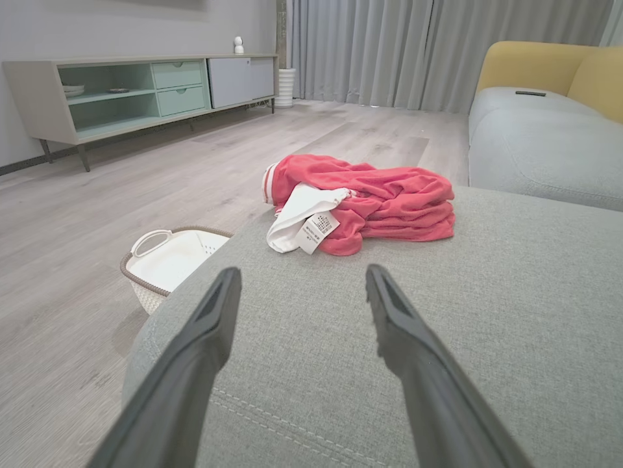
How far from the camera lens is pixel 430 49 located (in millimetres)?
3392

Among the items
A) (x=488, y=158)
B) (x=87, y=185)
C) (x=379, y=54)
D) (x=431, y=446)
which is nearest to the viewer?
(x=431, y=446)

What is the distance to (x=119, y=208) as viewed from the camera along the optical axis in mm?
1249

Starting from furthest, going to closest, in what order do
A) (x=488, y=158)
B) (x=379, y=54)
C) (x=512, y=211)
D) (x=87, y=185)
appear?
(x=379, y=54)
(x=87, y=185)
(x=488, y=158)
(x=512, y=211)

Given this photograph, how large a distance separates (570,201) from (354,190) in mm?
549

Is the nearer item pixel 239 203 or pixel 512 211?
pixel 512 211

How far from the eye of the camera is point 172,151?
76.20 inches

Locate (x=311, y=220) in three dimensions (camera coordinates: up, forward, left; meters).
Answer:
(0.013, 0.317, 0.001)

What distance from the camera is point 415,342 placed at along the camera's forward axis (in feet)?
0.235

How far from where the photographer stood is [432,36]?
10.940ft

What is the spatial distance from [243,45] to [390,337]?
3513 millimetres

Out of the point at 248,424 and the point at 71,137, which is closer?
the point at 248,424

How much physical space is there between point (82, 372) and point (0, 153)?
1.580 meters

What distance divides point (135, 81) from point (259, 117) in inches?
49.02

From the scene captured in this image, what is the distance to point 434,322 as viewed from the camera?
0.829 ft

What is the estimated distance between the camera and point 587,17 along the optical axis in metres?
2.815

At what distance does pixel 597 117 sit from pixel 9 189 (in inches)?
100.64

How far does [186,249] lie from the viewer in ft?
2.599

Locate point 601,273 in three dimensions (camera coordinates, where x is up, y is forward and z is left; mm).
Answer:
(-38, 297, -275)

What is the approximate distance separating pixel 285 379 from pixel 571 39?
13.464 feet

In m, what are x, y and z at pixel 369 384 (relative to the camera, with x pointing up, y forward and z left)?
(-0.104, 0.215, -0.040)

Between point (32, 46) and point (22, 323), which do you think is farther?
point (32, 46)

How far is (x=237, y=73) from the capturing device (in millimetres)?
2478
